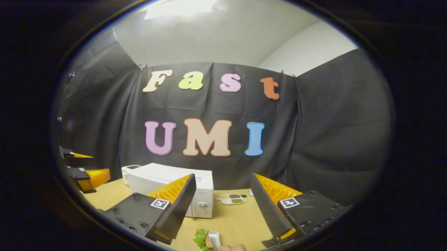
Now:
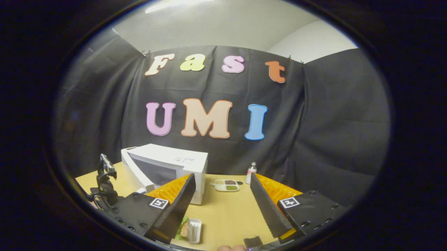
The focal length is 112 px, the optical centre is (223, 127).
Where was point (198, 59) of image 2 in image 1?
[196, 77]
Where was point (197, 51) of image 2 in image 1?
[195, 68]
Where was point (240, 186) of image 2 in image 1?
[244, 199]
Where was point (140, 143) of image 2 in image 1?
[140, 161]
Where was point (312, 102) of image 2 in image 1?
[306, 115]
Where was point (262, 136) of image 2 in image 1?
[260, 151]
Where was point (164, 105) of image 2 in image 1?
[164, 124]
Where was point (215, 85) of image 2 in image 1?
[215, 105]
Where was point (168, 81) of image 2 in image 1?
[167, 99]
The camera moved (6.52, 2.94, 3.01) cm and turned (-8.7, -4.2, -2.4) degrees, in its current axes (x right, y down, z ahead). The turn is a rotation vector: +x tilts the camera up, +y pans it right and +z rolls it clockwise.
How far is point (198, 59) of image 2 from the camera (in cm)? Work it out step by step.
Match in image 1: (196, 77)
Lens distortion: too large to triangulate
Depth ≈ 80.9 cm
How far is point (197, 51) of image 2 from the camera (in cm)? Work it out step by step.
Match in image 1: (195, 68)
Lens distortion: too large to triangulate
Depth ≈ 80.3 cm
